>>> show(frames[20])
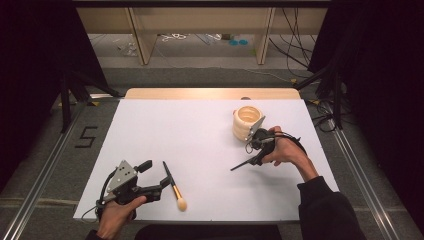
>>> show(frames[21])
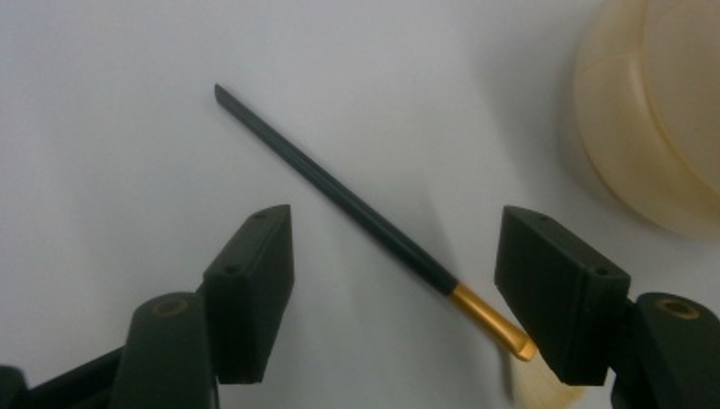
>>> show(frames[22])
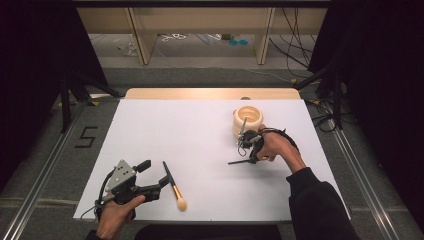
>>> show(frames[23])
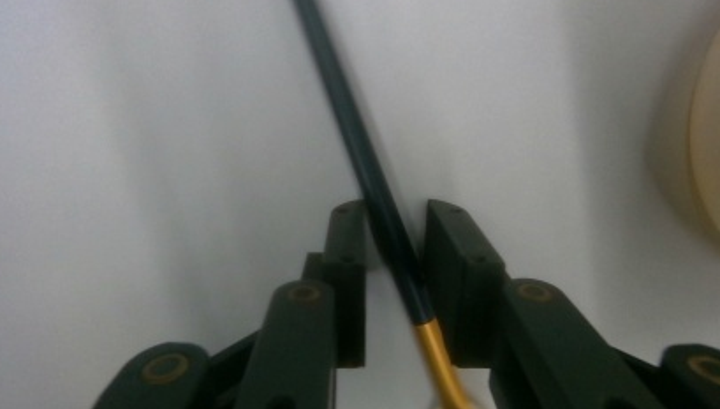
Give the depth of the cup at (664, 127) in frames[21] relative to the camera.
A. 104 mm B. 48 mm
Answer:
A
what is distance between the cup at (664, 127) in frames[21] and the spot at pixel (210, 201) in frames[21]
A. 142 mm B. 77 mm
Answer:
A
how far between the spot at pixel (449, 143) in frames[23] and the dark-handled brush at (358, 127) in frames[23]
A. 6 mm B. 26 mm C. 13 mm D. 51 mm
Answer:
B
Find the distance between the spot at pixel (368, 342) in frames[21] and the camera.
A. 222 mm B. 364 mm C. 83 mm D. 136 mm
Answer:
D
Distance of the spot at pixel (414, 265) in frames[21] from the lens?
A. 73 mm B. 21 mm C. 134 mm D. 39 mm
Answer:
C
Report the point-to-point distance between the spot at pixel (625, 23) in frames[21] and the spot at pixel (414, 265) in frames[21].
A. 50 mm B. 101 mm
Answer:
B
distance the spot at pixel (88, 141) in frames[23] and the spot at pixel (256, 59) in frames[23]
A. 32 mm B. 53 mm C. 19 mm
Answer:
B
